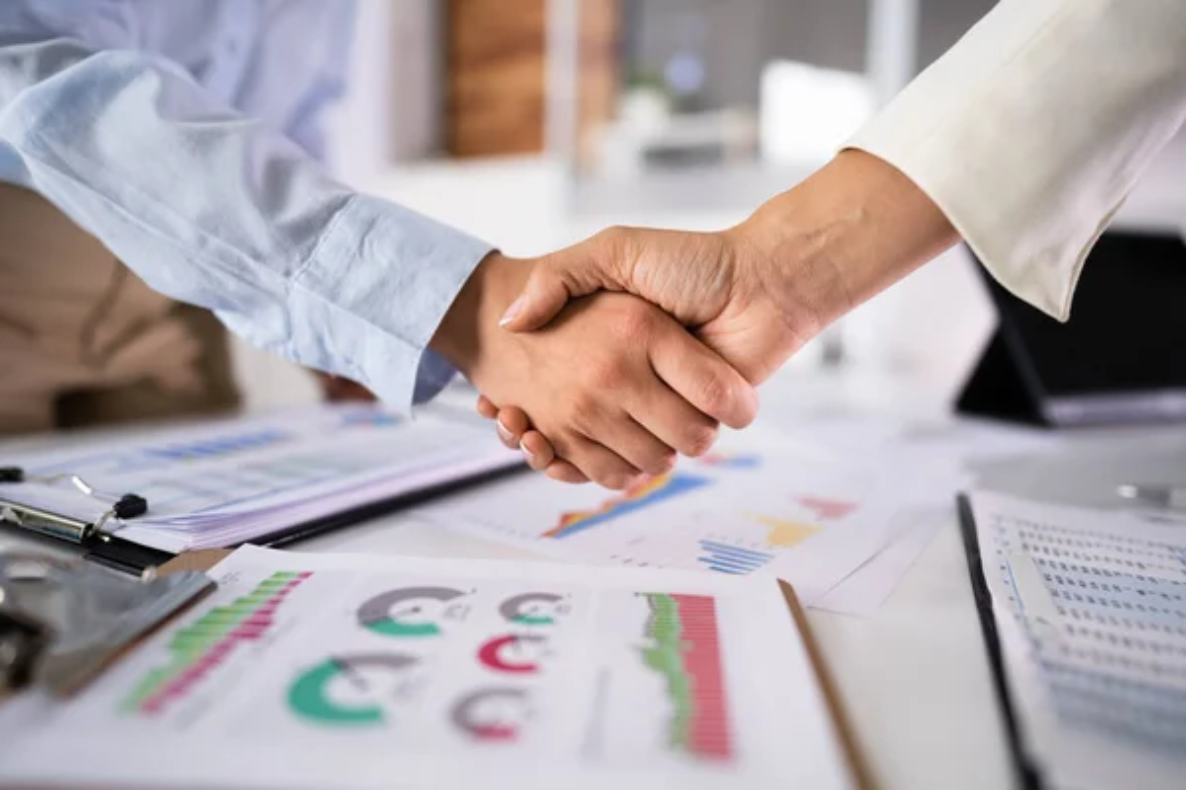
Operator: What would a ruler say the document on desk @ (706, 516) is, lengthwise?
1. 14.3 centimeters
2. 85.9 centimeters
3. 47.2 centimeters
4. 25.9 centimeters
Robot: 4
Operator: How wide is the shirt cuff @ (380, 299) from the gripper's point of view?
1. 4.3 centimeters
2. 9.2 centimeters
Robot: 2
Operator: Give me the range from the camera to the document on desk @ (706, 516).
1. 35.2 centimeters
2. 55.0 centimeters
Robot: 2
